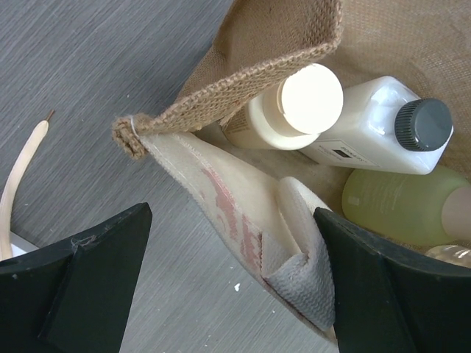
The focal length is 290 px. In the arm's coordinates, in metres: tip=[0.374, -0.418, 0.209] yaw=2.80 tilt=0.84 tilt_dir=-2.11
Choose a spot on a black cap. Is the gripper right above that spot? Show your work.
Black cap: pixel (424, 123)
Spot straight below the gripper: (231, 210)
Gap right in the image: about 0.130 m
Gap up in the image: about 0.052 m
Image right, in the arm's axes = (cos(yaw), sin(yaw)) = (cos(2.80), sin(2.80)) = (-0.942, 0.335)
Image up, in the arm's axes = (-sin(yaw), cos(yaw)) = (-0.335, -0.942)
Move = gap right * image right + gap up * image up = 0.130 * (-0.942, 0.335) + 0.052 * (-0.335, -0.942) = (-0.140, -0.005) m
Target = tip + move = (0.374, -0.418) + (-0.140, -0.005) = (0.234, -0.423) m
Length of the move = sqrt((-0.140)^2 + (-0.005)^2) = 0.140 m
Lined up (within 0.02 m)? 0.140 >= 0.02, so no
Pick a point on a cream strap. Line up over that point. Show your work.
Cream strap: pixel (40, 132)
Spot straight below the gripper: (231, 210)
Gap right in the image: about -0.160 m
Gap up in the image: about 0.052 m
Image right, in the arm's axes = (cos(yaw), sin(yaw)) = (cos(2.80), sin(2.80)) = (-0.942, 0.335)
Image up, in the arm's axes = (-sin(yaw), cos(yaw)) = (-0.335, -0.942)
Move = gap right * image right + gap up * image up = -0.160 * (-0.942, 0.335) + 0.052 * (-0.335, -0.942) = (0.133, -0.103) m
Target = tip + move = (0.374, -0.418) + (0.133, -0.103) = (0.507, -0.521) m
Length of the move = sqrt(0.133^2 + (-0.103)^2) = 0.168 m
Lined up before moving (within 0.02 m)? 0.168 >= 0.02, so no
